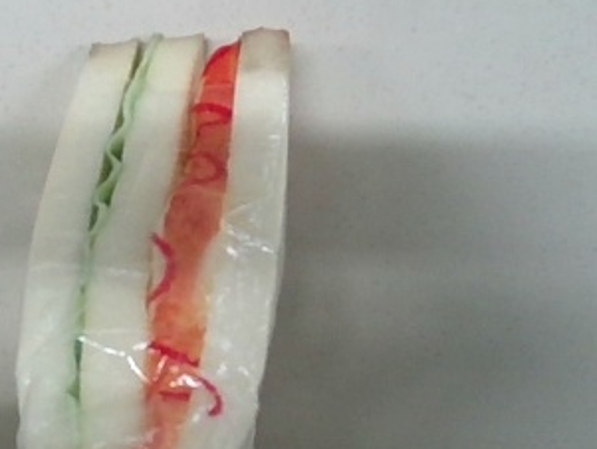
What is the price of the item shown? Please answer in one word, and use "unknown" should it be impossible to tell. Unknown
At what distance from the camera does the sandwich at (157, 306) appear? Roughly 13.4cm from the viewpoint.
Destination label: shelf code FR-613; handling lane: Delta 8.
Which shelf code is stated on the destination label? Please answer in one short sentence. The shelf code is FR-613.
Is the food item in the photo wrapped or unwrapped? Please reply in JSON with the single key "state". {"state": "wrapped"}
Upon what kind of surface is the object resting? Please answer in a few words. A plain, light grey surface
